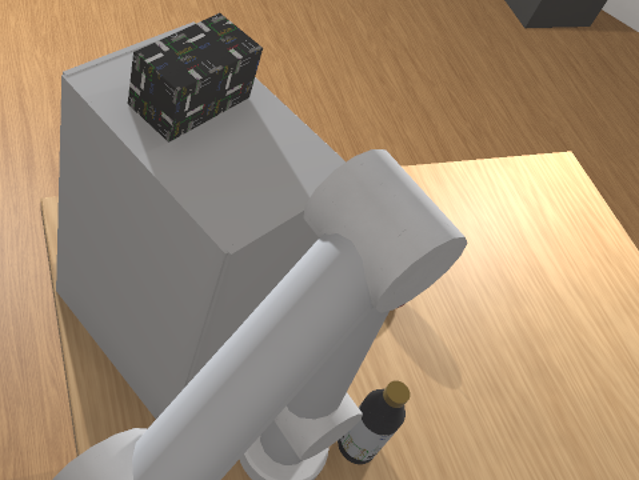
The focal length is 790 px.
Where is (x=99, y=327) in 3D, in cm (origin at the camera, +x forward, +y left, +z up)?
(105.4, 29.9, -11.9)

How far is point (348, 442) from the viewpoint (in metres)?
1.072

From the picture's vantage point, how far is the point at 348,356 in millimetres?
773

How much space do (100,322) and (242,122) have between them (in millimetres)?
384

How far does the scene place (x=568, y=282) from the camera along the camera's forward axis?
1.404 metres

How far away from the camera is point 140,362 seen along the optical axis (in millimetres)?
998

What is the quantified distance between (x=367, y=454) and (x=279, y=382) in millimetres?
505

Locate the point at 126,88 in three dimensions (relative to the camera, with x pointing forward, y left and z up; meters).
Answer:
(0.806, 0.203, 0.159)

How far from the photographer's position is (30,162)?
2271 mm

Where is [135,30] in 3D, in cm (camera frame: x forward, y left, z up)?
(273.5, 65.9, 75.3)

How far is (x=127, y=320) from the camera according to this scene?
96.8 cm

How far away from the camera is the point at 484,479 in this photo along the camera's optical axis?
113.9 centimetres

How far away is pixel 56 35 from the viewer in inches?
102.93

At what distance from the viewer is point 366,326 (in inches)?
28.31
